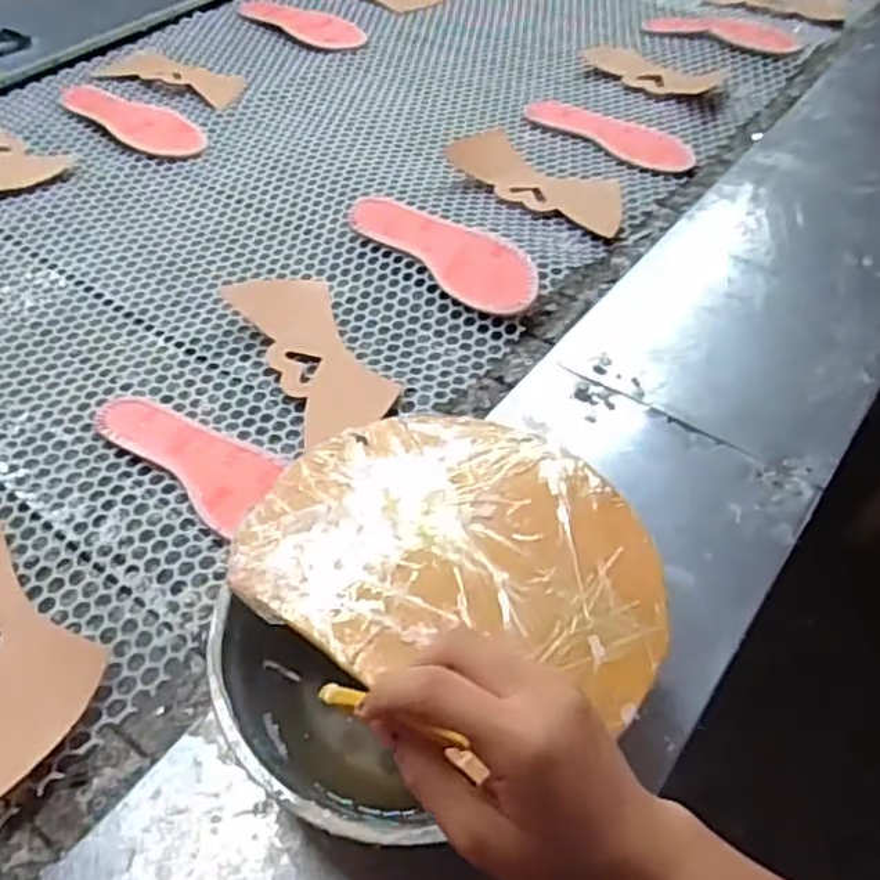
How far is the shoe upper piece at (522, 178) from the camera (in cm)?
89.3
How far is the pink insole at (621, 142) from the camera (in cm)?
96.7
